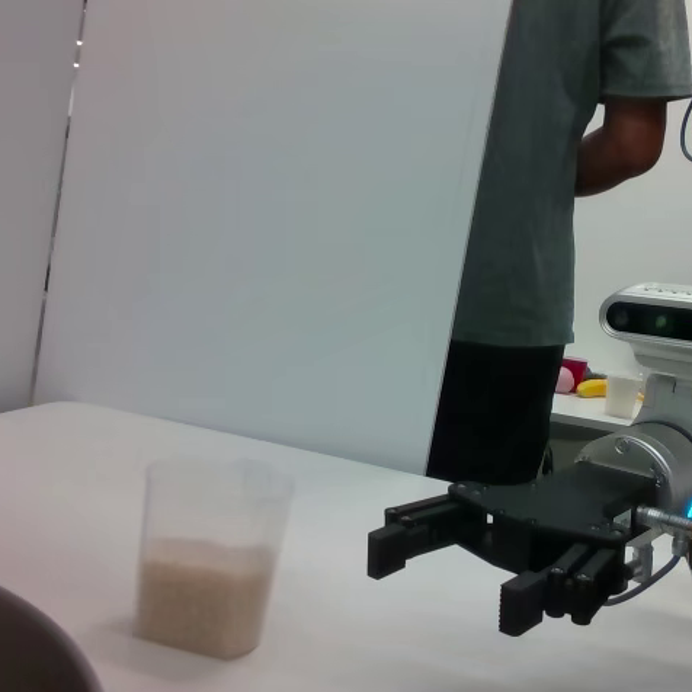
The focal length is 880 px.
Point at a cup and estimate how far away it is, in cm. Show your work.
Location: (211, 553)
Edges: (140, 551), (275, 563)
Apparent size = √((275 - 140)² + (563 - 551)²) = 136 px
Physical size ≈ 6.2 cm
Distance from the camera = focal length · physical size / apparent size = 880 · 6.2 / 136 = 40.1 cm
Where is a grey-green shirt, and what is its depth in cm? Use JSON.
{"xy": [564, 212], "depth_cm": 94.0}
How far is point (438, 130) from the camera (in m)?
0.788
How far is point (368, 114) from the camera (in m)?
0.795
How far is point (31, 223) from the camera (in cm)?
80.8
